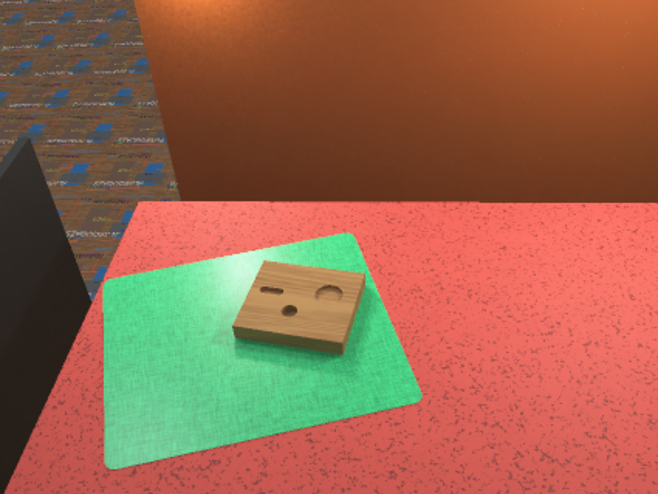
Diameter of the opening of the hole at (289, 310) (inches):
1
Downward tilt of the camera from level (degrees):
40
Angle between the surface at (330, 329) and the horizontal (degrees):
0
